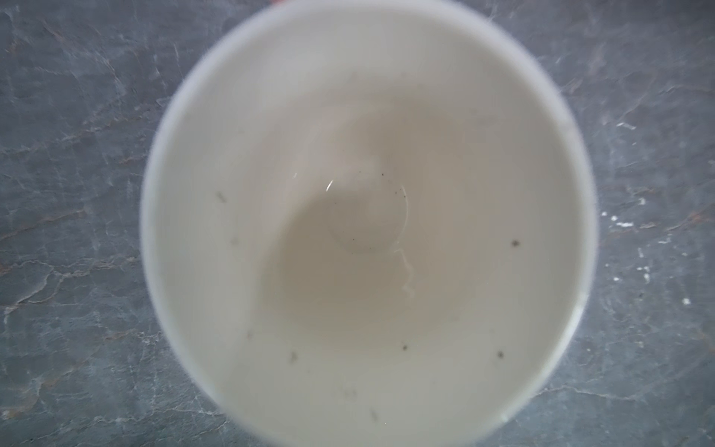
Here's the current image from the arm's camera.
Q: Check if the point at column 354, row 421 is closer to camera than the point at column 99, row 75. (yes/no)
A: Yes.
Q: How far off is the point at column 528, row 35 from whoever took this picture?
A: About 7.8 in.
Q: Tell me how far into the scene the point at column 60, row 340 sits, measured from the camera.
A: About 6.8 in.
